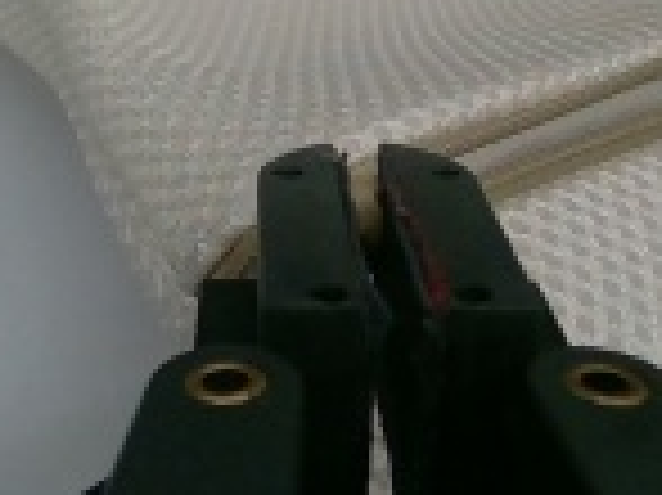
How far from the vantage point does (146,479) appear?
0.063 m

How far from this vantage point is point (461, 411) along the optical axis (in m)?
0.081

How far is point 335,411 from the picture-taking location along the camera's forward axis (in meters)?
0.081

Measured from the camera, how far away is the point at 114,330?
0.648ft

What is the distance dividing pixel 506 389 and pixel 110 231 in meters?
0.146

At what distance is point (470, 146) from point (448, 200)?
0.082m

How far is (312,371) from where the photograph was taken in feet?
0.265

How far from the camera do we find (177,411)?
0.070 metres

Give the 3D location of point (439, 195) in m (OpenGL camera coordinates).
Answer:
(0.011, 0.005, -0.100)

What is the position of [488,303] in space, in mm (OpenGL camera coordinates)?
(13, -4, -80)

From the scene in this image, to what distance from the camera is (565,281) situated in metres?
0.171

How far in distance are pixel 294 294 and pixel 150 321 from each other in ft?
0.407

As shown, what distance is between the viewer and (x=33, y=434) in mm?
181

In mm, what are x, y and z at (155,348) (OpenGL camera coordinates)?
(-36, -20, -197)

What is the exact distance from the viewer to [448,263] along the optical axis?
0.087 m
